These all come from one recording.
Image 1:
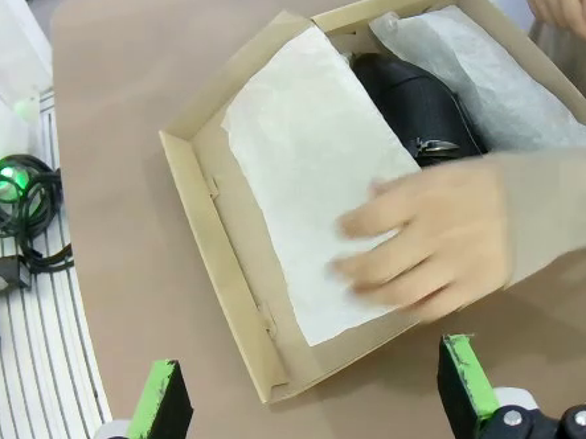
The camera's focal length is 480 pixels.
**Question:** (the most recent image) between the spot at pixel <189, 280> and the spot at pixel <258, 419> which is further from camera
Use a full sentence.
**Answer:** Of the spot at pixel <189, 280> and the spot at pixel <258, 419>, the one with the larger depth is the spot at pixel <189, 280>.

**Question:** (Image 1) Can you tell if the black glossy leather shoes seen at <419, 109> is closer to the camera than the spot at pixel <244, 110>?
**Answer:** Yes.

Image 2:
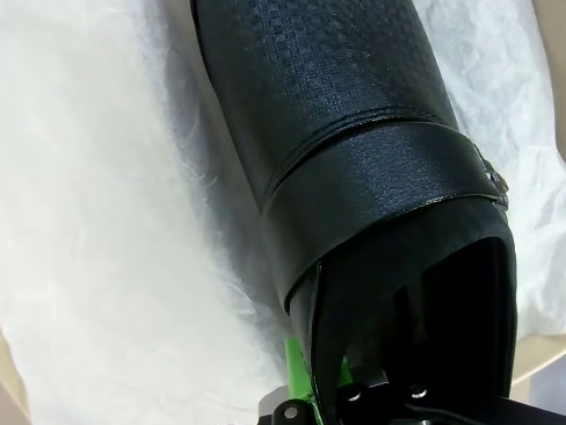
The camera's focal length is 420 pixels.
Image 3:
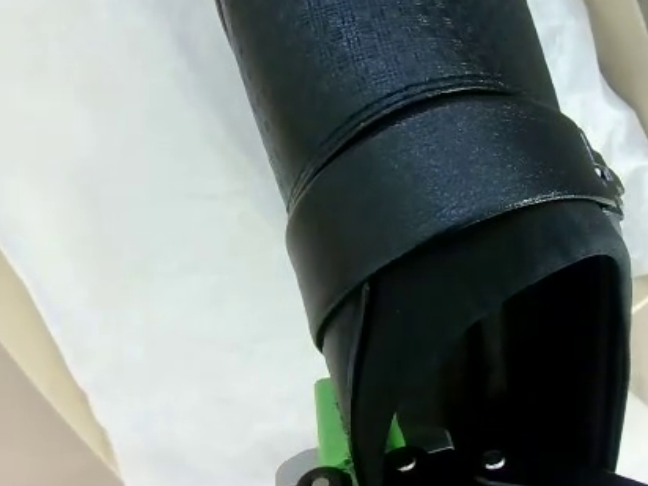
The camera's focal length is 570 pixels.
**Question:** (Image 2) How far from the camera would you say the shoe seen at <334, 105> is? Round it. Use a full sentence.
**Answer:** The image puts the shoe seen at <334, 105> at a depth of 4 inches.

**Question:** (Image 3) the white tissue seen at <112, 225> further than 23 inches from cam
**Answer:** No.

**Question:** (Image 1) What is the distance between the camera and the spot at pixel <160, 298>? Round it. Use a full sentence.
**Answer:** In camera coordinates, the spot at pixel <160, 298> has a depth of 20 inches.

